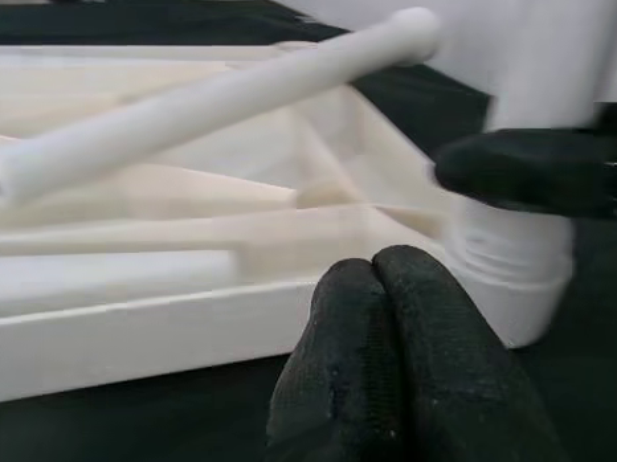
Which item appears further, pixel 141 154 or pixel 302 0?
pixel 302 0

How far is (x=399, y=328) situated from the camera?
0.070 m

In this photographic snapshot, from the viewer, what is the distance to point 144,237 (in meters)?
0.206

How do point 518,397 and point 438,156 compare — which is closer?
point 518,397

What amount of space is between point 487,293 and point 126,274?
0.423 feet

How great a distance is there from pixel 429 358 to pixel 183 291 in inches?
5.58

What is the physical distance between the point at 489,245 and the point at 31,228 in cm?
17.2

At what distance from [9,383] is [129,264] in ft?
0.168

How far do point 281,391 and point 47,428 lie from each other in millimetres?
143

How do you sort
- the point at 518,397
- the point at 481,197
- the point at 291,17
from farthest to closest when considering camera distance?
the point at 291,17, the point at 481,197, the point at 518,397

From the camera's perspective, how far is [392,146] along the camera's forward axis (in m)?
0.286

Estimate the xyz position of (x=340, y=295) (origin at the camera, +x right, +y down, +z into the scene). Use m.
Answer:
(0.005, 0.009, 0.076)

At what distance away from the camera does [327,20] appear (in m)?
0.810

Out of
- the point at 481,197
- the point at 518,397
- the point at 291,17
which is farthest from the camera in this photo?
the point at 291,17

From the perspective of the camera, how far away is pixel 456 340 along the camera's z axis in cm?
6.5

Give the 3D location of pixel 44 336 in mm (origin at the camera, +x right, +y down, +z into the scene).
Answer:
(-79, 32, 167)

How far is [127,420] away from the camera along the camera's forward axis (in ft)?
0.600

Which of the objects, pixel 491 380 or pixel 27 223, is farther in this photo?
pixel 27 223

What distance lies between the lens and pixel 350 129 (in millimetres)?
325

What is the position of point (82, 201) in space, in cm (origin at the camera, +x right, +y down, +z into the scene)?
(-9.0, -1.2, 22.2)

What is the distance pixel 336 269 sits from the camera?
0.299 feet

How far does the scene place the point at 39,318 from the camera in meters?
0.163

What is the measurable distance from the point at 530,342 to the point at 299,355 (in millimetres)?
173
